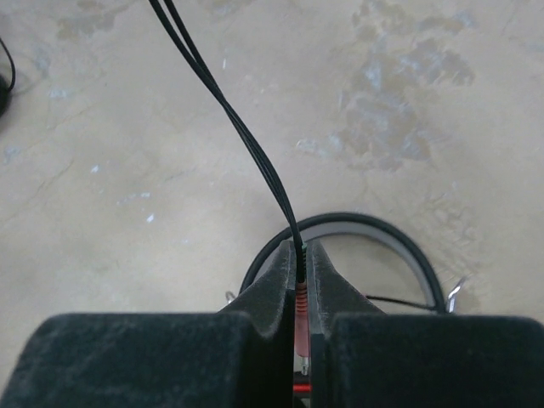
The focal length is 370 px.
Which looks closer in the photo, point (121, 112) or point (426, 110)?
point (426, 110)

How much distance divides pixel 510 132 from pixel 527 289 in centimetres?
13.4

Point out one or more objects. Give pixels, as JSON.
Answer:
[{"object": "thin black cable", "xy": [228, 110]}]

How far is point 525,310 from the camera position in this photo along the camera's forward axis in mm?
273

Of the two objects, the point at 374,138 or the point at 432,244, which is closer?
the point at 432,244

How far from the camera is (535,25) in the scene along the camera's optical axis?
0.32 m

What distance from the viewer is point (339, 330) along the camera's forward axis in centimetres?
3.4

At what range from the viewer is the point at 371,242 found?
300mm

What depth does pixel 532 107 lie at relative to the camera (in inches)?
11.97

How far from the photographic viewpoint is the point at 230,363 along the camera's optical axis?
3.3cm

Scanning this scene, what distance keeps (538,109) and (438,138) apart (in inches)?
3.68

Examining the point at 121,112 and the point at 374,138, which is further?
the point at 121,112

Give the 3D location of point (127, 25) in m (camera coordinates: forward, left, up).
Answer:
(0.375, 0.140, 0.174)

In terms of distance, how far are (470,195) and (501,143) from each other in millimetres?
55

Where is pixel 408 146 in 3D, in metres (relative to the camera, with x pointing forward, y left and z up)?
(0.312, -0.119, 0.050)

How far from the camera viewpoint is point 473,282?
0.28 meters

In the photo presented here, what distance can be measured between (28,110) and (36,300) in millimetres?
177

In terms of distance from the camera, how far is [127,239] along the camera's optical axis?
33.1 cm
